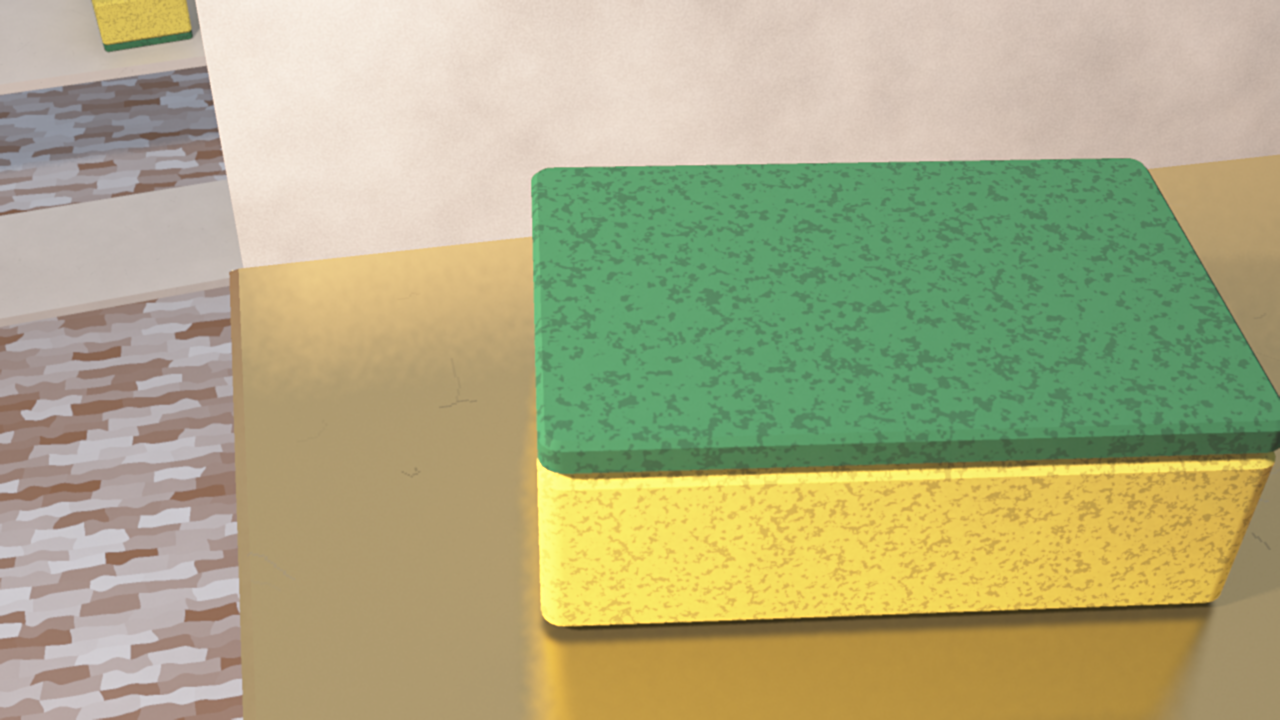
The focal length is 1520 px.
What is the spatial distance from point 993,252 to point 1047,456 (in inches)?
1.57

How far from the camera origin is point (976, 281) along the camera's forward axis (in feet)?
0.735

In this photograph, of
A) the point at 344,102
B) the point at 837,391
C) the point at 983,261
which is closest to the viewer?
the point at 837,391

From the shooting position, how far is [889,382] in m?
0.206

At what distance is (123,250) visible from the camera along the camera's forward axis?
132.1 centimetres

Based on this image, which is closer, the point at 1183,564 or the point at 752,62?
the point at 1183,564

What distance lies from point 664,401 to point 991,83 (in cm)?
33.4

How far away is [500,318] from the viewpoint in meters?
0.274

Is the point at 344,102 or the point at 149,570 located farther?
the point at 149,570

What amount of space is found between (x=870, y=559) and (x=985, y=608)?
2.2 centimetres

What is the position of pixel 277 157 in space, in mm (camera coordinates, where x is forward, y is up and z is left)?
(461, 61, 110)

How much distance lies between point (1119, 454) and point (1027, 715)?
0.127 ft

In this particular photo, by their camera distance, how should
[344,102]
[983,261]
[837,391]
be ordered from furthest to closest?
[344,102], [983,261], [837,391]

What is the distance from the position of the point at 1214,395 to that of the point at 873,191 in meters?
0.062

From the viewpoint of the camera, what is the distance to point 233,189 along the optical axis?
464mm

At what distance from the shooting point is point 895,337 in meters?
0.214

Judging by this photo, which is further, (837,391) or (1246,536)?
(1246,536)

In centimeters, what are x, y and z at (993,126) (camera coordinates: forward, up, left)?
(51.3, 7.9, -11.9)

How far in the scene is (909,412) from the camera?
20.2 centimetres

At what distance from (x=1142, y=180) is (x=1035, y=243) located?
0.090 feet

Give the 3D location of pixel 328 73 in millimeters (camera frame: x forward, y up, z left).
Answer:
(447, 84, 91)

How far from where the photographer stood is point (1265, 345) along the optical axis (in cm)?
27.4

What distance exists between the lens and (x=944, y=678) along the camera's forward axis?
0.215 metres
